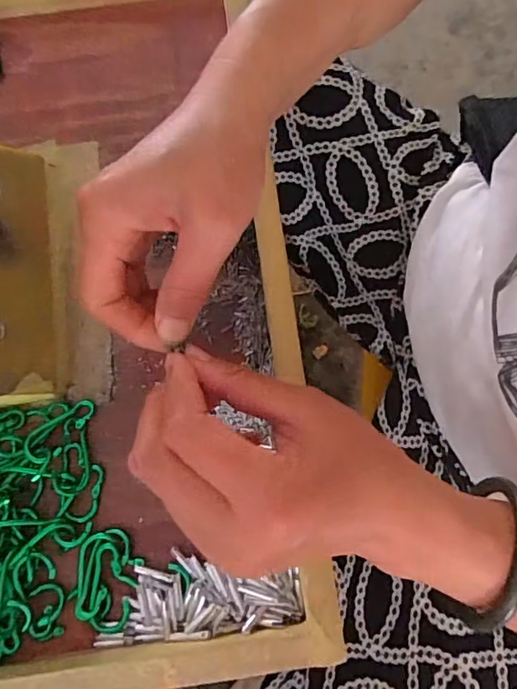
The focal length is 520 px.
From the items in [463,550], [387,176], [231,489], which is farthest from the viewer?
[387,176]

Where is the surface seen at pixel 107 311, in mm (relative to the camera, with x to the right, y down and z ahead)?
(-65, -15, 228)

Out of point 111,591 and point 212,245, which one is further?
point 111,591

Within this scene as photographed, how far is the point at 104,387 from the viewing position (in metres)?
0.327

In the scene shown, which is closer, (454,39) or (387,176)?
(387,176)

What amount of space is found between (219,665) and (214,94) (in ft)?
0.896

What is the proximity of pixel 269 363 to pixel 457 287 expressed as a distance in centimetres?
14.8

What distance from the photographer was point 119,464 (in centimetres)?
32.0

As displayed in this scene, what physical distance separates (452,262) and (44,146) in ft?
0.989

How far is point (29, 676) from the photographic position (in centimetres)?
27.6

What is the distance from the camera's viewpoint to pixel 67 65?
0.372 metres

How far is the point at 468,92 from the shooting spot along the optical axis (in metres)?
0.968

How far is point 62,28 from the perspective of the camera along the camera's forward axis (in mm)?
379

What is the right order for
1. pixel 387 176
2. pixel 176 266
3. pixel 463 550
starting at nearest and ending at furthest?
pixel 176 266, pixel 463 550, pixel 387 176

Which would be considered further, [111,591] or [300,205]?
[300,205]

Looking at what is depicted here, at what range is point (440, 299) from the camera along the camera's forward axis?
375 millimetres

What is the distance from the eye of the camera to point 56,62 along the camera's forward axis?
1.228 feet

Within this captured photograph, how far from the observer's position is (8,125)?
366 millimetres

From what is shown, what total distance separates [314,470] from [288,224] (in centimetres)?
30.4

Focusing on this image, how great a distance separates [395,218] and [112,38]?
263mm

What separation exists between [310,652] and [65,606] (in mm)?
138

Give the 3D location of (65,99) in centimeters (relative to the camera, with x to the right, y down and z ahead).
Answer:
(-13.9, -17.7, 36.8)

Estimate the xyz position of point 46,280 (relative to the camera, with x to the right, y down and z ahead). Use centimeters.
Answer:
(-12.8, -4.0, 31.7)
